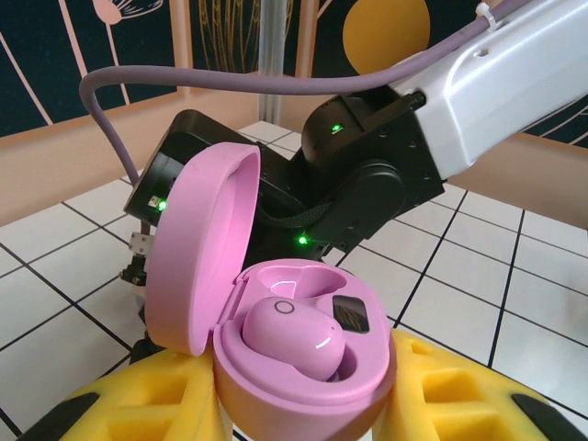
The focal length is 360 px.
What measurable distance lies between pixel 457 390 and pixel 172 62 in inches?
27.39

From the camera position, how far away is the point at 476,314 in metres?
0.43

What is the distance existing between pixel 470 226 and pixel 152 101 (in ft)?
1.91

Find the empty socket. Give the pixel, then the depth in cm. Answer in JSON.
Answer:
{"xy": [296, 277], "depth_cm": 10.9}

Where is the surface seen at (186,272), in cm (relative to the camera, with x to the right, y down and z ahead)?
(-1.9, 0.9, 6.5)

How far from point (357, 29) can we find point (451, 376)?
0.79 metres

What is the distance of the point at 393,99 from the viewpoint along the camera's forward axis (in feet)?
0.62

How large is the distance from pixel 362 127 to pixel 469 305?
35.2 centimetres

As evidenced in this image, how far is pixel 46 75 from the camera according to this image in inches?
18.83

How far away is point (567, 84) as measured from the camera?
7.13 inches

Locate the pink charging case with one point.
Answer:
(202,266)

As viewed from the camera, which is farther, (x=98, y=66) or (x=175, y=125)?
(x=98, y=66)

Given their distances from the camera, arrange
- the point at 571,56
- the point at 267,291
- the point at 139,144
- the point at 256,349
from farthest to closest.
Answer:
the point at 139,144 → the point at 571,56 → the point at 267,291 → the point at 256,349

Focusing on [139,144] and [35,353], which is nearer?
[35,353]

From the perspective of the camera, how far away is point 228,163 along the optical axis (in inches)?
2.96

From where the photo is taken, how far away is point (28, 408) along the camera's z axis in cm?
30.3

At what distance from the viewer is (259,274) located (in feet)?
0.34

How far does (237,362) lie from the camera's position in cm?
7.0

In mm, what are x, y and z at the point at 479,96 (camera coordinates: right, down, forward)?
(92, -62, 177)
